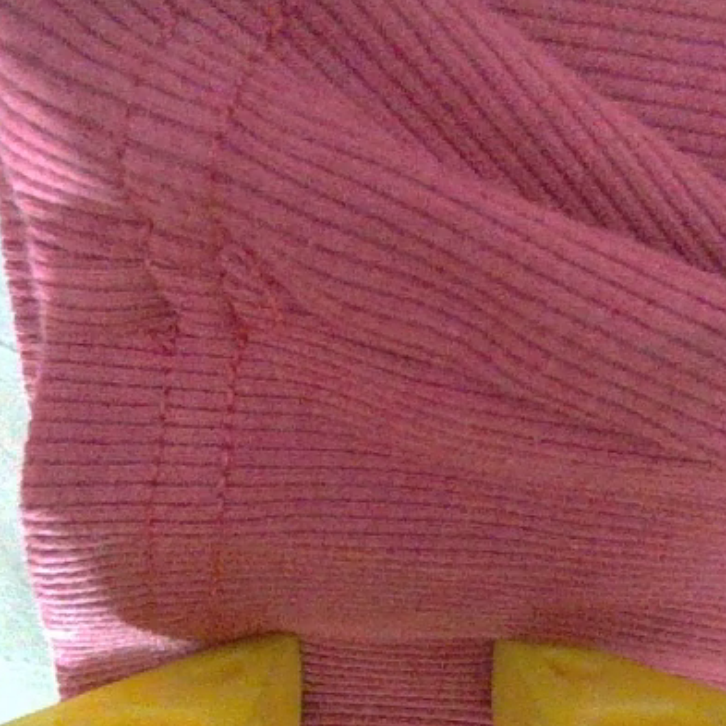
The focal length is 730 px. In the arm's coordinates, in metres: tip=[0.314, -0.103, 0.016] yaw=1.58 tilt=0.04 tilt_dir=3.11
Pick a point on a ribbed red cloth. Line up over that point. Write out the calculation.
Ribbed red cloth: at (477, 298)
Where the gripper would land: (396, 668)
Offset right in the picture ~ 0.007 m
Offset up in the picture ~ 0.051 m
Picture right, in the arm's axes = (cos(yaw), sin(yaw)) = (cos(1.58), sin(1.58)) = (-0.009, 1.000)
Picture up, in the arm's axes = (-sin(yaw), cos(yaw)) = (-1.000, -0.009)
Move = offset right * picture right + offset up * picture up = 0.007 * (-0.009, 1.000) + 0.051 * (-1.000, -0.009) = (-0.051, 0.007) m
Target = tip + move = (0.314, -0.103) + (-0.051, 0.007) = (0.263, -0.096) m
Length of the move = sqrt((-0.051)**2 + 0.007**2) = 0.051 m
Lined up before the move (within 0.02 m)? 0.051 >= 0.02, so no
